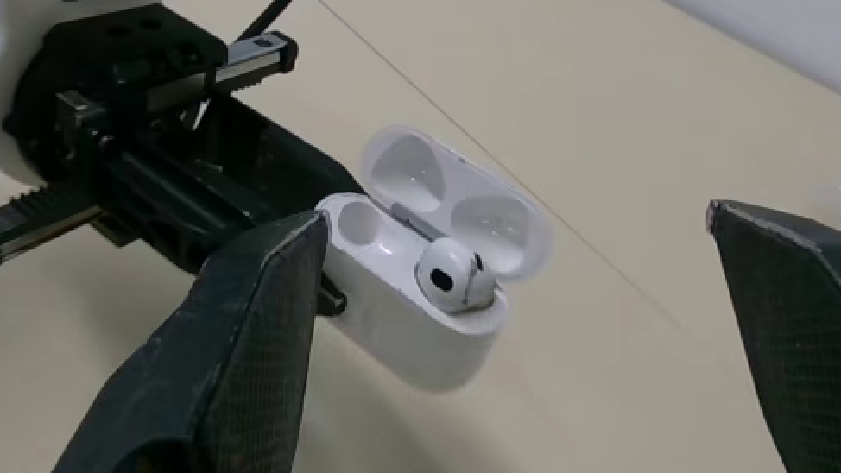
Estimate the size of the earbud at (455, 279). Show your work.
True size ≈ 1.7 cm
Edge pixels: (425, 249), (482, 307)
Size in pixels = √((482 - 425)² + (307 - 249)²) = 81 px
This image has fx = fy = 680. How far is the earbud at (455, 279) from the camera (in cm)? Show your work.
Depth = focal length × true size / size in pixels = 680 × 1.7 / 81 = 14.3 cm
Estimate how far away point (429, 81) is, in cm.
49.0
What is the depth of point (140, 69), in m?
0.172
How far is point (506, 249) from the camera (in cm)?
15.3
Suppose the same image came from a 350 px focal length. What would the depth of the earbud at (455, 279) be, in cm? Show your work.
Depth = focal length × true size / size in pixels = 350 × 1.7 / 81 = 7.3 cm
